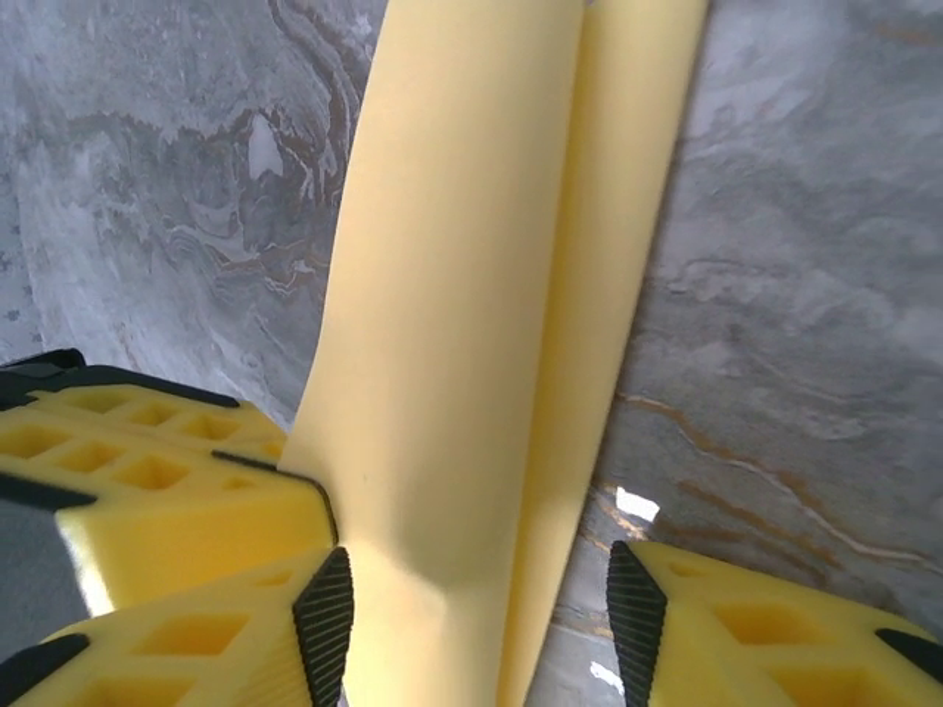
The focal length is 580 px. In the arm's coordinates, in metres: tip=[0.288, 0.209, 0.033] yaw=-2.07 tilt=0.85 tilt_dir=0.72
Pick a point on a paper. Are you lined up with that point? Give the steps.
Paper: at (472, 295)
Where the gripper would land if lowered vertically: (530, 544)
Offset right in the picture ~ -0.004 m
Offset up in the picture ~ 0.045 m
Picture right, in the arm's axes = (cos(yaw), sin(yaw)) = (cos(-2.07), sin(-2.07)) = (-0.479, -0.878)
Picture up, in the arm's axes = (-sin(yaw), cos(yaw)) = (0.878, -0.479)
Move = offset right * picture right + offset up * picture up = -0.004 * (-0.479, -0.878) + 0.045 * (0.878, -0.479) = (0.041, -0.018) m
New position = tip + move = (0.288, 0.209) + (0.041, -0.018) = (0.329, 0.191) m
Length of the move = sqrt(0.041**2 + (-0.018)**2) = 0.045 m
Lined up (within 0.02 m)? 0.045 >= 0.02, so no
